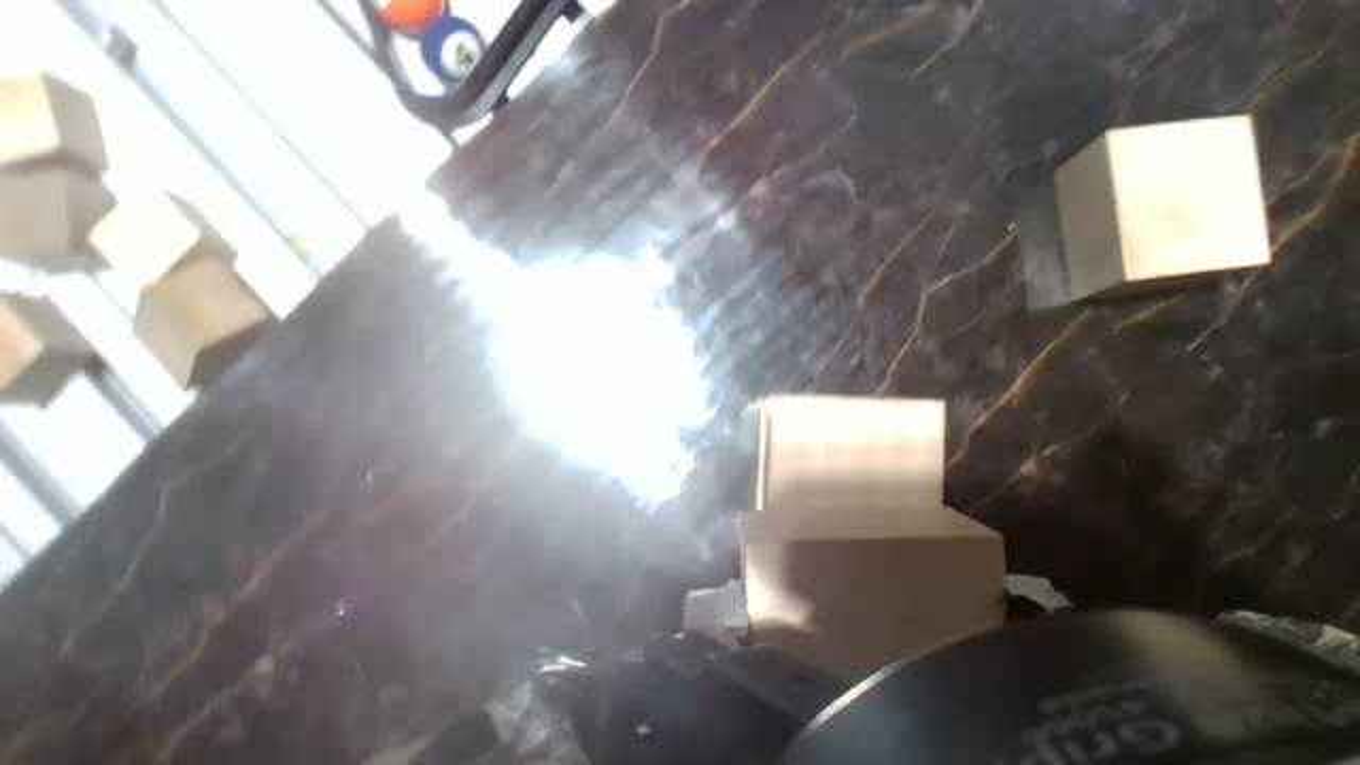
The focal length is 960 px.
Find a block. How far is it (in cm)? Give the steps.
Pixel: (1159, 188)
Endpoints: (1149, 126), (1172, 286)
Apparent size = sqrt((1172 - 1149)**2 + (286 - 126)**2) = 162 px
Real size ~ 5.4 cm
Depth = focal length * real size / apparent size = 960 * 5.4 / 162 = 32.0 cm
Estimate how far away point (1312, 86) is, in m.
0.369
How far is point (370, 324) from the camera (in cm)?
36.8
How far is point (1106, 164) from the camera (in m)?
0.323
